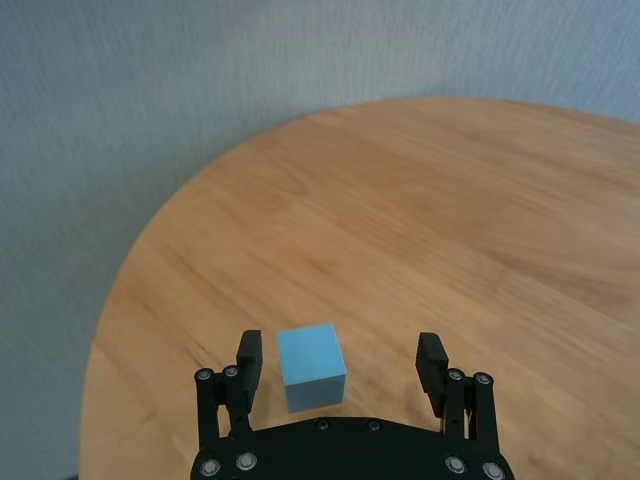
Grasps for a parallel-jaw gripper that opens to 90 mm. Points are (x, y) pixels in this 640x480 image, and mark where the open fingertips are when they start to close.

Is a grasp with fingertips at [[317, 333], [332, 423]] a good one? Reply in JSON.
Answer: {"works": true}

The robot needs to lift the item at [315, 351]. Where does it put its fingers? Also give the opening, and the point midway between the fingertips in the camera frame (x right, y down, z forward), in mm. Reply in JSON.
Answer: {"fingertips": [[261, 386], [358, 366]], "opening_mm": 53, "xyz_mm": [-2, 71, 209]}

